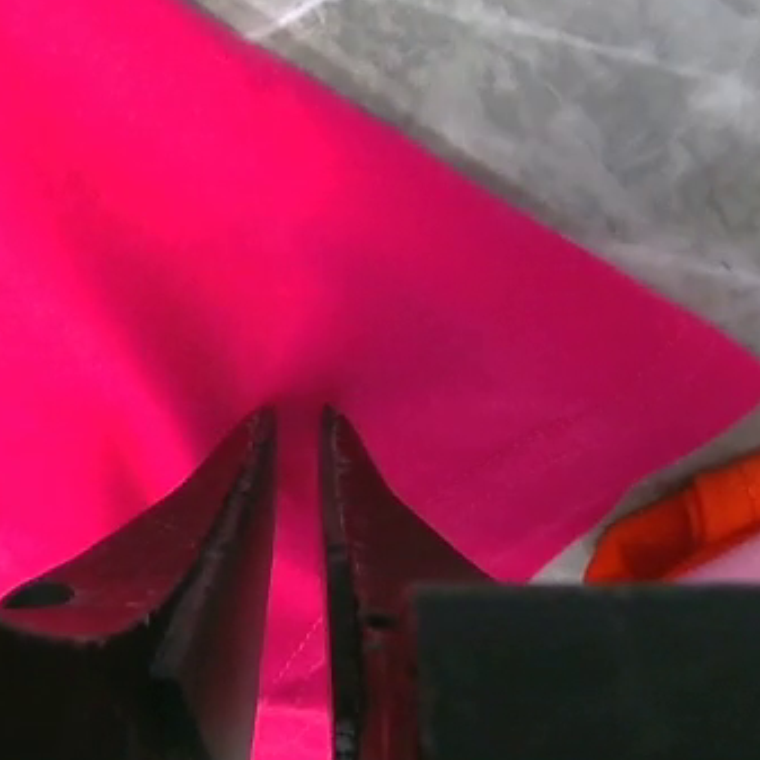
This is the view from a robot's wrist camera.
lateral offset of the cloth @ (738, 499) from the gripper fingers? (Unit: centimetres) Right: 7.9 cm.
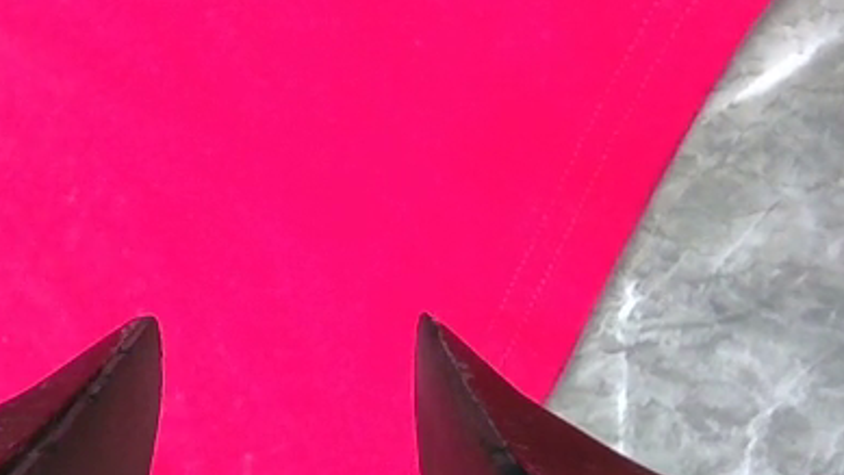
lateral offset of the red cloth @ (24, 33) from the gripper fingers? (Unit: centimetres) Left: 8.0 cm.
